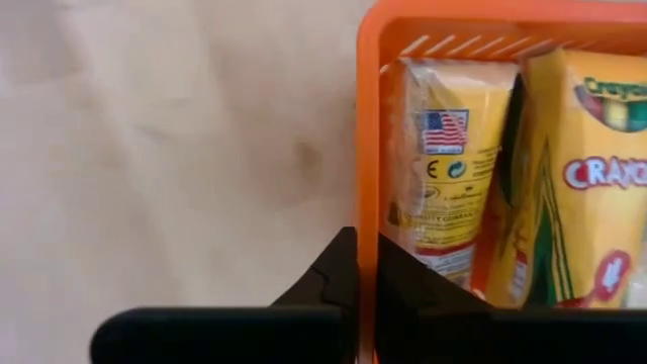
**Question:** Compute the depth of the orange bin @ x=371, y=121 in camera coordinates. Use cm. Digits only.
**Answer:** 7.5

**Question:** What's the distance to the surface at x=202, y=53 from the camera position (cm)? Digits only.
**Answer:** 12.4

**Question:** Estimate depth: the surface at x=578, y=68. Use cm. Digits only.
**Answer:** 8.8

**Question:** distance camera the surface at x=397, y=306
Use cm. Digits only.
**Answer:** 6.5

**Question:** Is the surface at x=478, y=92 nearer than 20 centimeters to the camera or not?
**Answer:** Yes

